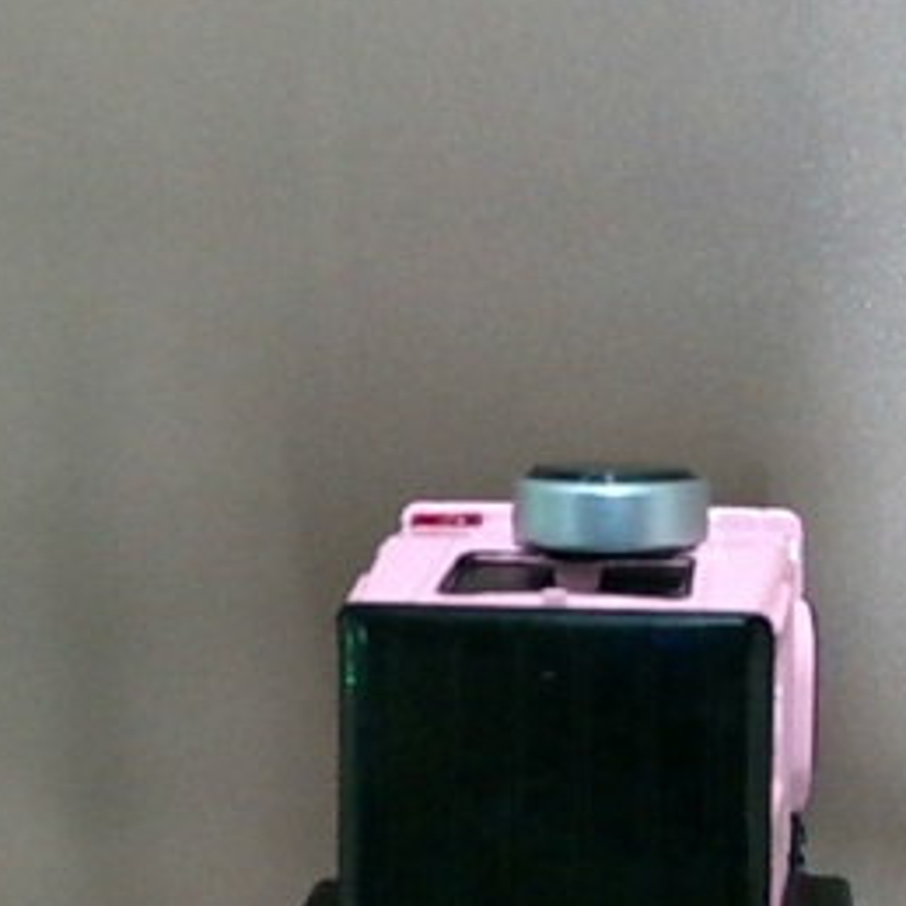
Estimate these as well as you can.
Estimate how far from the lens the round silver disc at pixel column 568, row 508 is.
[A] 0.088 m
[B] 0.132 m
[B] 0.132 m
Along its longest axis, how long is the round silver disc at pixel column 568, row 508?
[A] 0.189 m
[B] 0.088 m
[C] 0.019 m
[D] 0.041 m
[C] 0.019 m
